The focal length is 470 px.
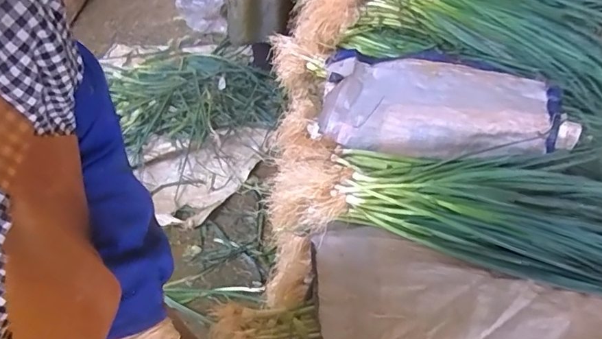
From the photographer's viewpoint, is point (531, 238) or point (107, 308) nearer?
point (107, 308)

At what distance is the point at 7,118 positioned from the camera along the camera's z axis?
246 mm

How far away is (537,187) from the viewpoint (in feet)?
3.200

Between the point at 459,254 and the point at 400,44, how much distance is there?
617mm

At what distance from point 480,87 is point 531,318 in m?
0.569

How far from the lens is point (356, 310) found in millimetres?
789

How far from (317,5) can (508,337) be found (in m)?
0.913

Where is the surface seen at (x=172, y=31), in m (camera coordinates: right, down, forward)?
(-0.629, -0.674, 2.247)

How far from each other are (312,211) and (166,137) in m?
1.002

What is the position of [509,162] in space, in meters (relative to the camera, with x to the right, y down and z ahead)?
(0.441, -0.014, 1.033)

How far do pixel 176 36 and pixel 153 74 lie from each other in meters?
0.392

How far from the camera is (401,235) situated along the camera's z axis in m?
0.938

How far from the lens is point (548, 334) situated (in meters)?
0.753

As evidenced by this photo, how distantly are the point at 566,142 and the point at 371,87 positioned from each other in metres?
0.451

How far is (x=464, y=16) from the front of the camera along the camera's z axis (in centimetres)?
124.1

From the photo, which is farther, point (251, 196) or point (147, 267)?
point (251, 196)

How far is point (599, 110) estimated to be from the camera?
1239mm

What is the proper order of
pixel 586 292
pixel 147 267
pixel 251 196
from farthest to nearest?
pixel 251 196 > pixel 586 292 > pixel 147 267

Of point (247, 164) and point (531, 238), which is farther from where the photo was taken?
point (247, 164)

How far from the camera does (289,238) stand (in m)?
1.073

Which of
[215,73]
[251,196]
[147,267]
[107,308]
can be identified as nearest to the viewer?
[107,308]

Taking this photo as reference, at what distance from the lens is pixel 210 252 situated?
154.7 cm

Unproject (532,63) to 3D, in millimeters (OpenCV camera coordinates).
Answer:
(601, -277, 1269)
